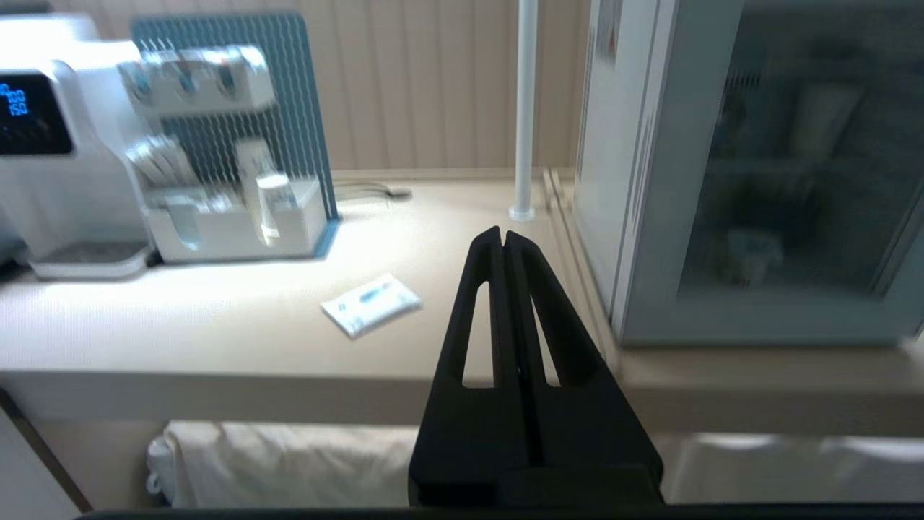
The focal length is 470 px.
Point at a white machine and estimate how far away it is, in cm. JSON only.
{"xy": [66, 144], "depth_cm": 73.7}
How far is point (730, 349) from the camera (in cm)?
61.4
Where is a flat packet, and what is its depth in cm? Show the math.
Pixel: (372, 303)
Edges: (334, 322), (407, 288)
Apparent size = √((407 − 334)² + (322 − 288)²) = 81 px
Actual size ≈ 12.6 cm
Depth = focal length × actual size / apparent size = 470 × 12.6 / 81 = 73.1 cm
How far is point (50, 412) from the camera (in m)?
0.68
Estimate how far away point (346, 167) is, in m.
1.19
